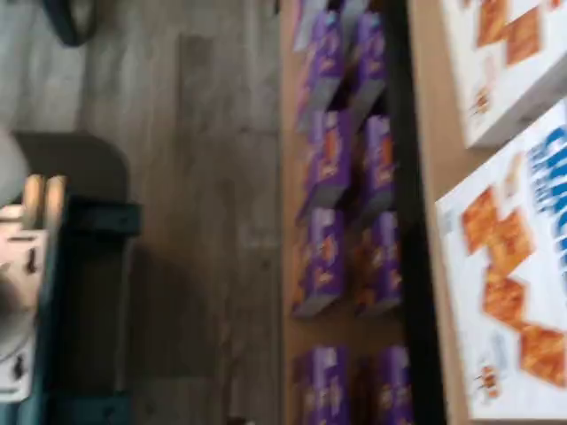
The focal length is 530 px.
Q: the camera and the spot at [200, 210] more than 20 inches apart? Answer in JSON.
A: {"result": true}
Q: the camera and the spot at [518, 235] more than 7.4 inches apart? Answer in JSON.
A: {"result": true}
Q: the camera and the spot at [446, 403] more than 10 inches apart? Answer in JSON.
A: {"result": true}
